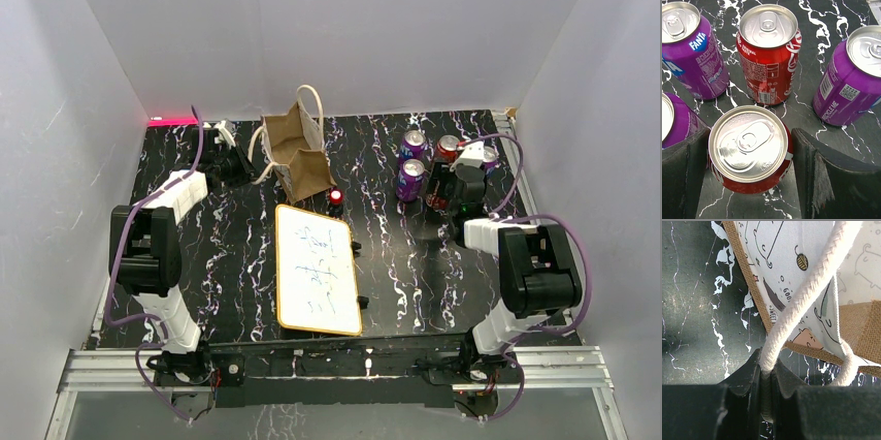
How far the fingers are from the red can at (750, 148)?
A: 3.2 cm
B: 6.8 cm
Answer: A
